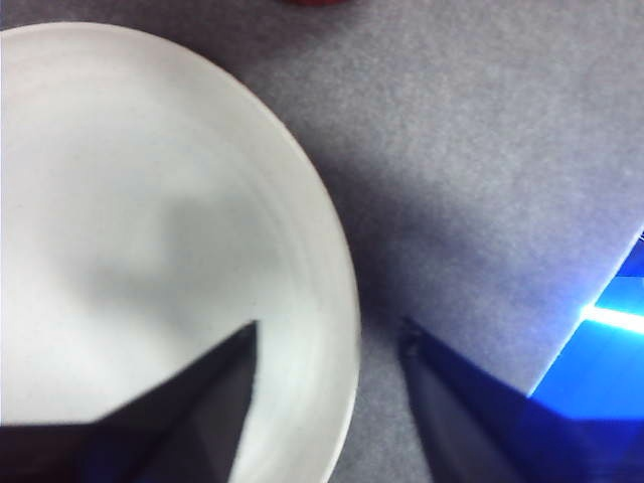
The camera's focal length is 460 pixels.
the spot at x=477, y=84 camera depth (meters) = 0.16
the spot at x=213, y=289 distance from the spot at x=576, y=258 (meters) = 0.12
the spot at x=8, y=368 distance from lens (meters) = 0.17
the spot at x=213, y=289 depth from viewpoint (meters) = 0.16
the spot at x=46, y=193 distance to camera (meters) = 0.17
Euclidean distance the spot at x=243, y=290 to the spot at x=46, y=193 (meters) = 0.08
